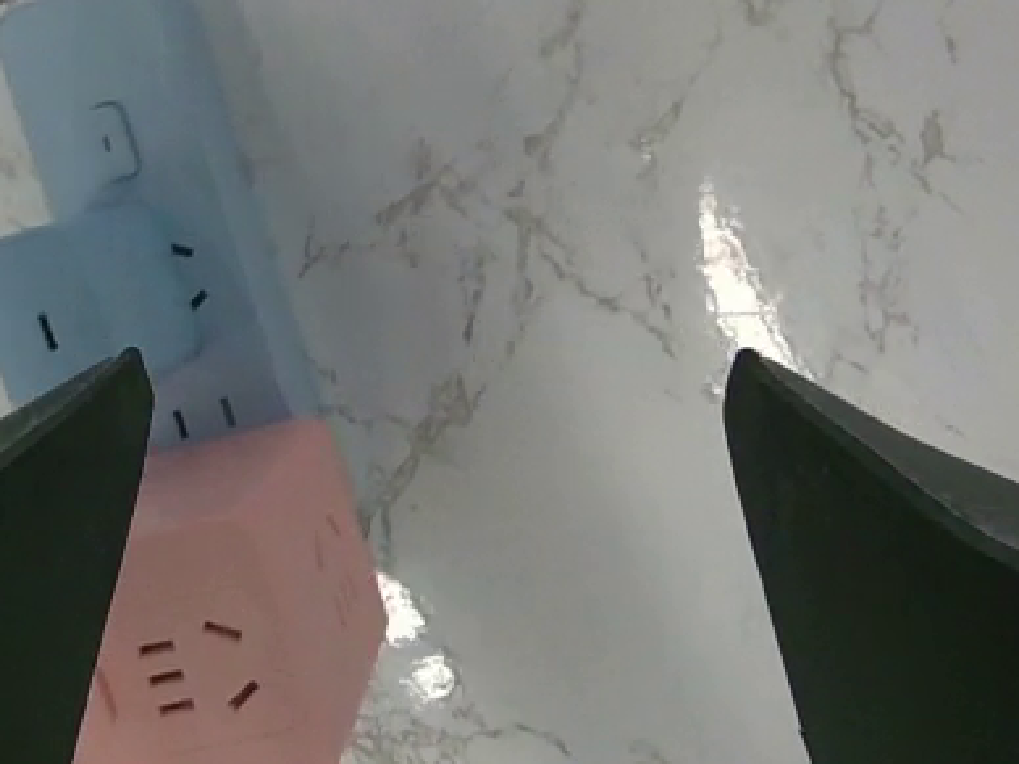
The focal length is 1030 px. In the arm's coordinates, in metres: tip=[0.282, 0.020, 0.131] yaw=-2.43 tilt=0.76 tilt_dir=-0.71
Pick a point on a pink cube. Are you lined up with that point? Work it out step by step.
Pink cube: at (216, 657)
Going straight down, the gripper lands at: (499, 268)
Offset right in the picture ≈ -0.048 m
Offset up in the picture ≈ -0.065 m
Picture right, in the arm's axes = (cos(yaw), sin(yaw)) = (cos(-2.43), sin(-2.43)) = (-0.757, -0.653)
Picture up, in the arm's axes = (-sin(yaw), cos(yaw)) = (0.653, -0.757)
Move = offset right * picture right + offset up * picture up = -0.048 * (-0.757, -0.653) + (-0.065) * (0.653, -0.757) = (-0.006, 0.081) m
New position = tip + move = (0.282, 0.020) + (-0.006, 0.081) = (0.276, 0.101) m
Length of the move = sqrt((-0.006)^2 + 0.081^2) = 0.081 m
Lined up (within 0.02 m)? 0.081 >= 0.02, so no
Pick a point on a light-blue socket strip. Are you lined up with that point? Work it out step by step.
Light-blue socket strip: at (127, 211)
Going straight down, the gripper lands at: (499, 268)
Offset right in the picture ≈ -0.083 m
Offset up in the picture ≈ 0.017 m
Picture right, in the arm's axes = (cos(yaw), sin(yaw)) = (cos(-2.43), sin(-2.43)) = (-0.757, -0.653)
Picture up, in the arm's axes = (-sin(yaw), cos(yaw)) = (0.653, -0.757)
Move = offset right * picture right + offset up * picture up = -0.083 * (-0.757, -0.653) + 0.017 * (0.653, -0.757) = (0.074, 0.041) m
New position = tip + move = (0.282, 0.020) + (0.074, 0.041) = (0.356, 0.061) m
Length of the move = sqrt(0.074^2 + 0.041^2) = 0.085 m
Lined up (within 0.02 m)? 0.085 >= 0.02, so no
